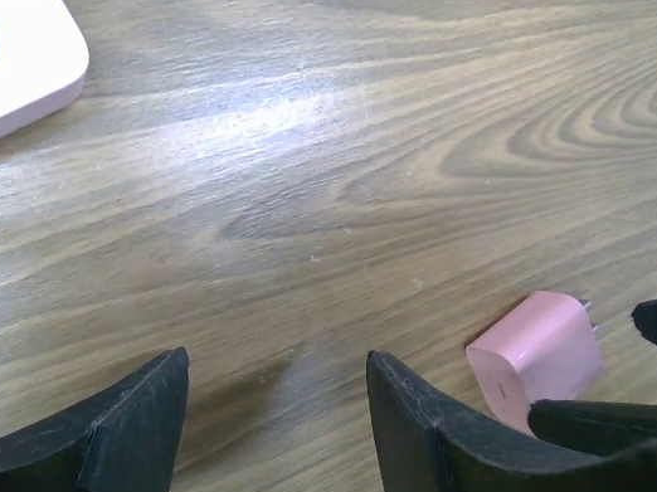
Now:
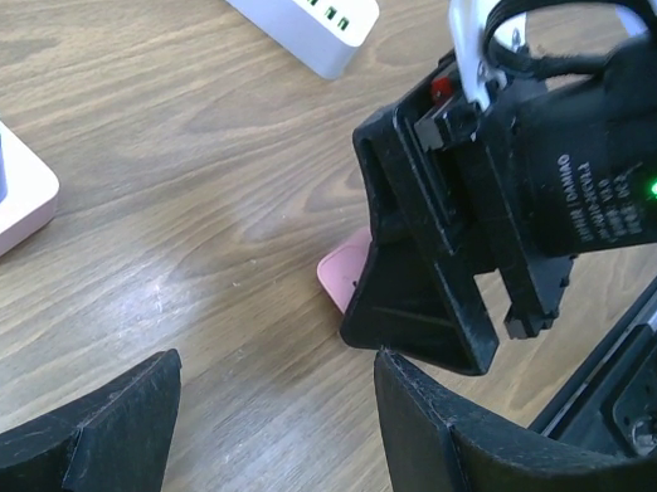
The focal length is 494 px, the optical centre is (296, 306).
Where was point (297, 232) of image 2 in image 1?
[419, 200]
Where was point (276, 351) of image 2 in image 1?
[336, 360]
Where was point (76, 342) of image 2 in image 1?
[73, 297]
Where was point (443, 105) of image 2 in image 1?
moved
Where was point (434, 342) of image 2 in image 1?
moved
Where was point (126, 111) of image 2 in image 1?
out of view
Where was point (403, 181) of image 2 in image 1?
moved
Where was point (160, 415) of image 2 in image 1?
on the gripper
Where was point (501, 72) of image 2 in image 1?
out of view
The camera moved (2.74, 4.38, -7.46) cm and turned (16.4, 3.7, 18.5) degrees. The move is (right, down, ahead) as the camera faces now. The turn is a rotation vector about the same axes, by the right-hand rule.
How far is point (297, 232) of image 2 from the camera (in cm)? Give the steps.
Same point in image 1: (419, 200)
Lens distortion: small
Without the rotation = (419, 200) rotated by (-16.4, -3.7, -18.5) degrees = (367, 314)
Disparity in y = 314 - 232 = 82 px
Pixels from centre = 314 - 306 = 8 px
Depth = (focal length * move down - pixels from centre * move ahead) / disparity = (494 * 4.38 - 8 * (-7.46)) / 82 = (2163.72 - (-59.68)) / 82 = 2223.4 / 82 = 27.1 cm
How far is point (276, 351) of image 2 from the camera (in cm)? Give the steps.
Same point in image 1: (336, 360)
Lens distortion: small
Without the rotation = (336, 360) rotated by (-16.4, -3.7, -18.5) degrees = (346, 497)
Disparity in y = 497 - 351 = 146 px
Pixels from centre = 497 - 306 = 191 px
Depth = (focal length * move down - pixels from centre * move ahead) / disparity = (494 * 4.38 - 191 * (-7.46)) / 146 = (2163.72 - (-1424.86)) / 146 = 3588.58 / 146 = 24.6 cm
